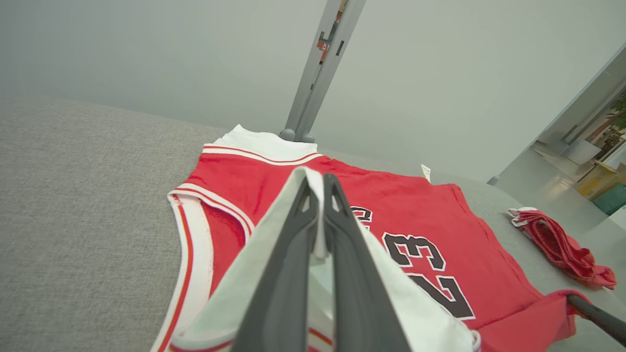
Of the pale wall at <147, 49> and the point at <573, 173>, which has the smaller depth?
The pale wall at <147, 49> is in front.
camera to the point at <257, 80> distance pls
0.571 metres from the camera.
Is the grey post at <318, 68> nearer the camera than the point at <416, 271>, or is it the reverse?
The point at <416, 271>, it seems.
Say which is more distant from the camera: the point at <485, 100> or the point at <555, 297>.
The point at <485, 100> is deeper.
Give me the range from the camera to the point at <426, 48>.
Depth: 0.615 metres.
Is the gap between the camera and the point at <83, 299> smaller than 0.31 metres?
yes
How far do you reckon the grey post at <318, 68> is from the pale wall at <147, 49>?
My estimate is 0.374 metres.
